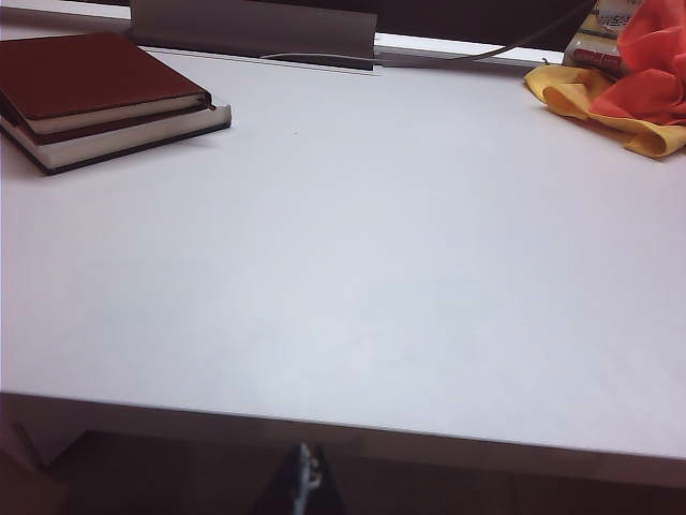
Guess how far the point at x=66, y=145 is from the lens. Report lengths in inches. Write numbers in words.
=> fifteen inches
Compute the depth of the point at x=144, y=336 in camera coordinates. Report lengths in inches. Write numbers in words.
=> ten inches
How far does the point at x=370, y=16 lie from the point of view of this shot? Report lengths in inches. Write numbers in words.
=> twenty-nine inches
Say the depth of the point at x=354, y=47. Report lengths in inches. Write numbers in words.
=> thirty inches
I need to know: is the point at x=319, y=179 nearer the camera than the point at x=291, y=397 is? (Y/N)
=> N
